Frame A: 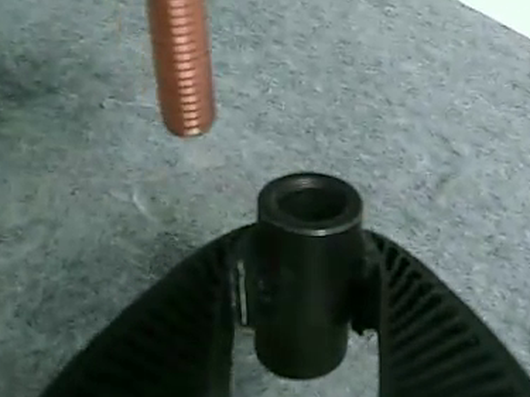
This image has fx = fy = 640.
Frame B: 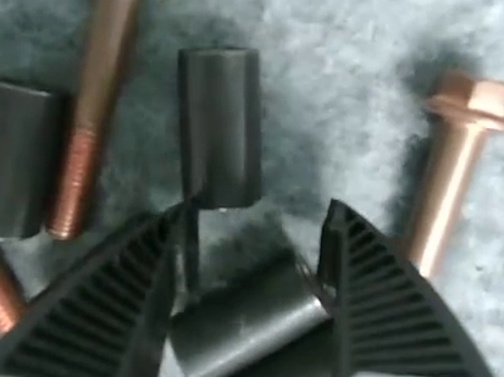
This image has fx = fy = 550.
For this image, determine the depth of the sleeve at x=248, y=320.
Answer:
Somewhere near 11.7cm.
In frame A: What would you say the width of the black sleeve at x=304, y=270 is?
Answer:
Roughly 2.6cm.
